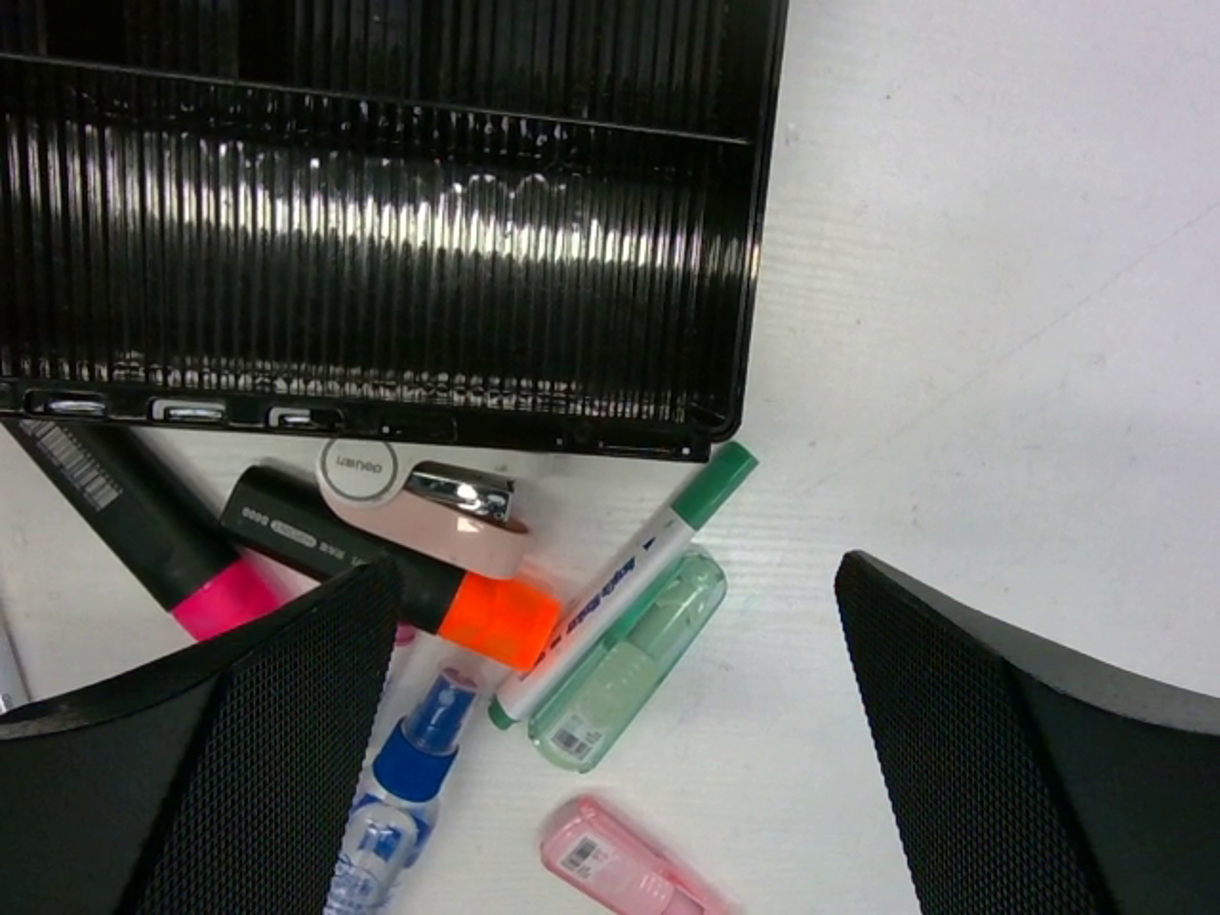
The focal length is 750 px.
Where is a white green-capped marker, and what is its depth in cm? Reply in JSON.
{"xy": [620, 572], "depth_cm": 24.4}
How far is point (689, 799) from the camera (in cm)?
27.0
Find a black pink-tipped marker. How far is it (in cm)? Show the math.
Pixel: (132, 525)
Opposite edges: (109, 547), (171, 485)
Apparent size = √((171 - 109)² + (547 - 485)²) = 88 px
Physical size ≈ 2.5 cm
Depth = focal length · physical size / apparent size = 750 · 2.5 / 88 = 21.3 cm
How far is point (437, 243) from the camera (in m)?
0.217
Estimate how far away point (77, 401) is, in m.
0.178
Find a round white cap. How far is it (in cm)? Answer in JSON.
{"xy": [357, 464], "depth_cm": 20.9}
